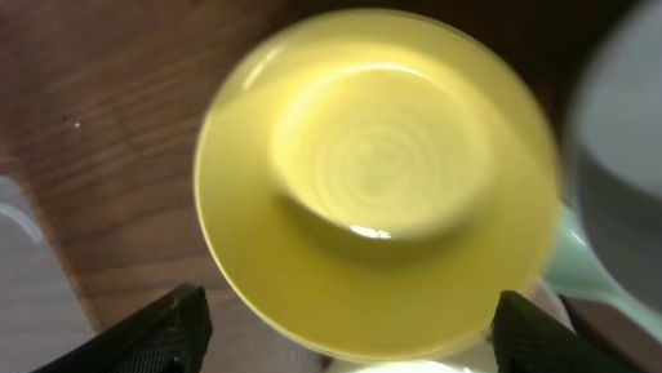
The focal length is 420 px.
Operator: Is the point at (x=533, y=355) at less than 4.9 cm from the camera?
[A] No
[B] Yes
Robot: [A]
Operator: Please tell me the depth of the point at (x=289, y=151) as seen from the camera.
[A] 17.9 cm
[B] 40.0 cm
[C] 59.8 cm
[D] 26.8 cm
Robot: [A]
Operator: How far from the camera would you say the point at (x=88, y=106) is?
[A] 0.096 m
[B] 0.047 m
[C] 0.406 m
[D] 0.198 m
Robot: [D]
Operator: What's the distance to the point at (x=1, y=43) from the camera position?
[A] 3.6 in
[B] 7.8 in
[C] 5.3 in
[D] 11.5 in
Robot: [B]
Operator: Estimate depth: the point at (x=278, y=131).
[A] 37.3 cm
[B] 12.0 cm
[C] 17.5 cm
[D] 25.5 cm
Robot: [C]
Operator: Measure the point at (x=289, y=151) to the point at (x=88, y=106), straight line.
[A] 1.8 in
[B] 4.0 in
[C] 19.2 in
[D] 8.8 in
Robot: [B]
